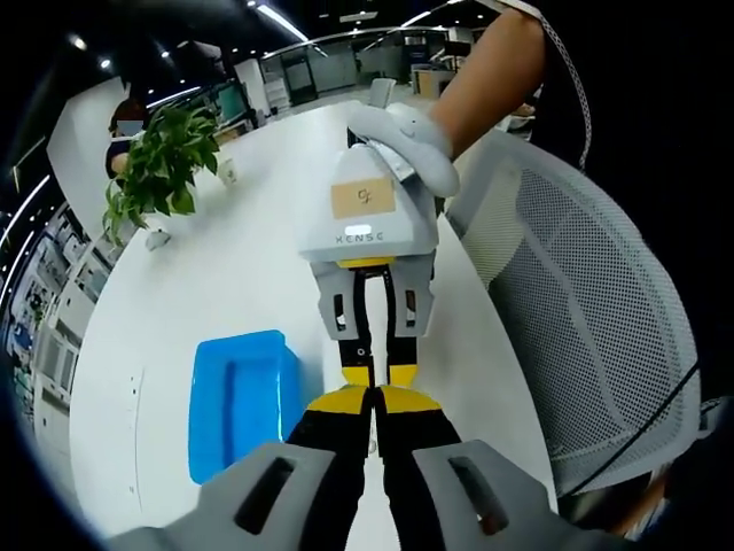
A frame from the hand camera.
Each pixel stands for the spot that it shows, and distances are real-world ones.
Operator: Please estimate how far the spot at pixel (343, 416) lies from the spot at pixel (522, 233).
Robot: About 31.0 centimetres, straight-line.
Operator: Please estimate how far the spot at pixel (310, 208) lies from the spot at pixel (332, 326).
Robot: About 9.8 centimetres, straight-line.
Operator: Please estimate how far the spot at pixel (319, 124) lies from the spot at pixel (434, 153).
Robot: About 109.1 centimetres, straight-line.
